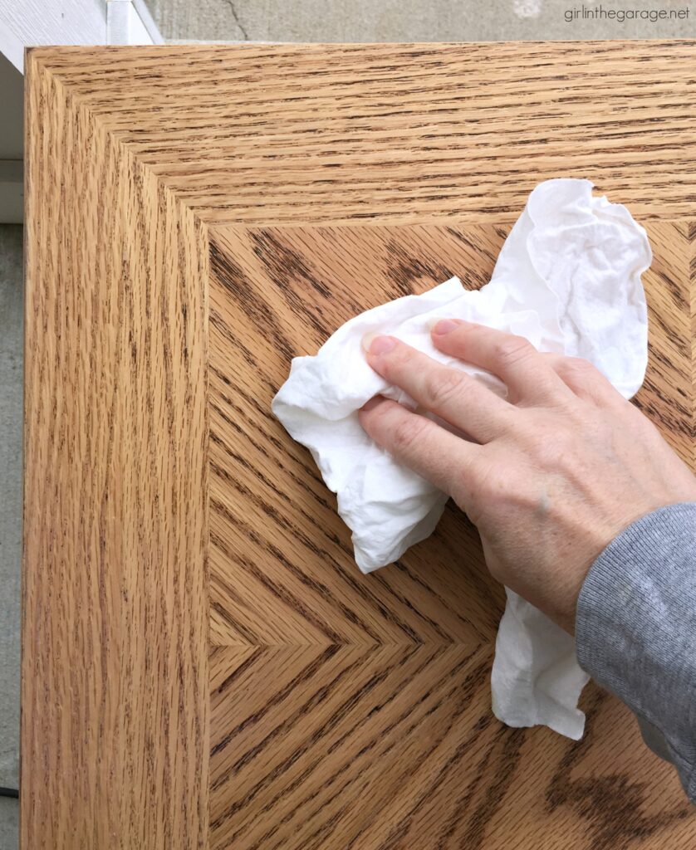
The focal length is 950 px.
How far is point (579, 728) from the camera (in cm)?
45.8
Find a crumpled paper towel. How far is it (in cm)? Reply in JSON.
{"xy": [523, 298], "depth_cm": 46.2}
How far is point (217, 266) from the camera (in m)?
0.470
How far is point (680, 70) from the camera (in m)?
0.468
